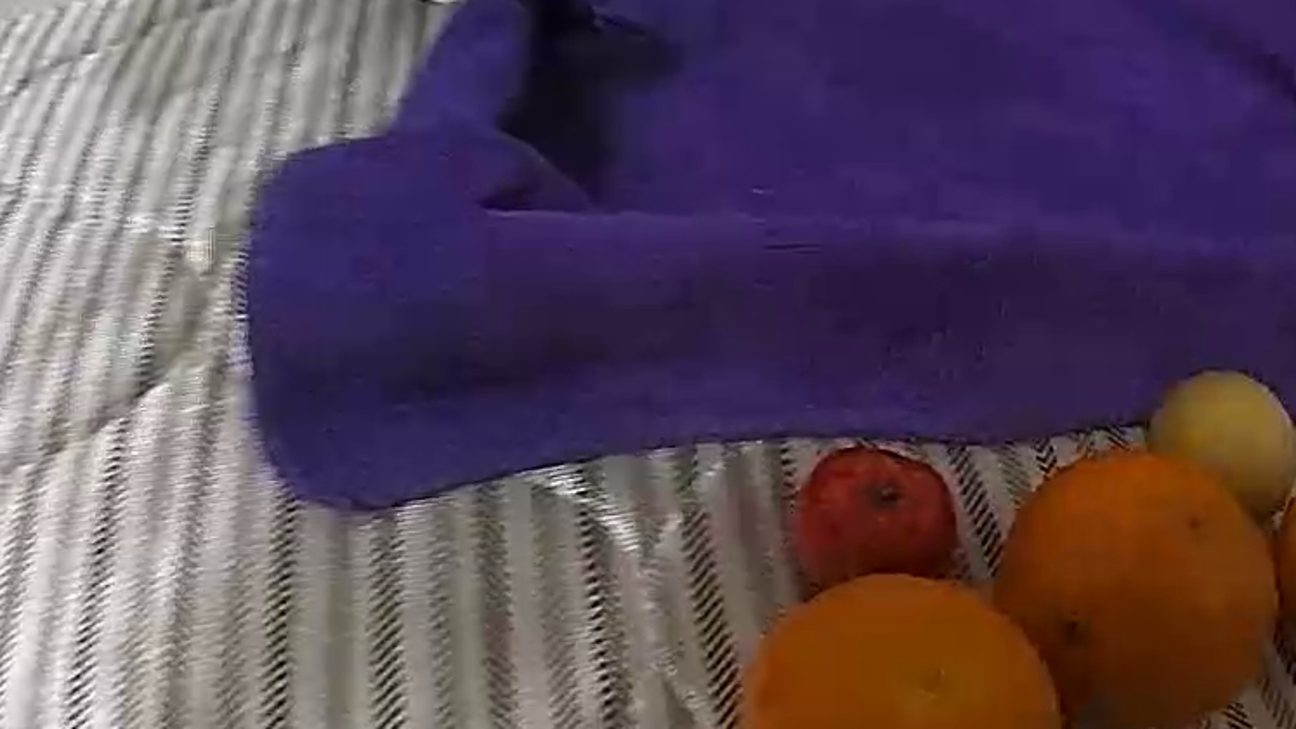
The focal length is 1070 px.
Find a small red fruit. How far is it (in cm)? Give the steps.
Pixel: (871, 516)
Edge pixels: (789, 526), (956, 506)
Size in pixels = √((956 - 789)² + (526 - 506)²) = 168 px
Actual size ≈ 2.4 cm
Depth = focal length × actual size / size in pixels = 1070 × 2.4 / 168 = 15.3 cm
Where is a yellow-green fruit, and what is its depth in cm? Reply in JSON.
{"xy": [1224, 436], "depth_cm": 15.9}
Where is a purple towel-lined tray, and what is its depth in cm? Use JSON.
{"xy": [955, 125], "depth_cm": 23.0}
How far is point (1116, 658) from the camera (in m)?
0.131
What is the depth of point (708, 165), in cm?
21.1
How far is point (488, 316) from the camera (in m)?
0.146
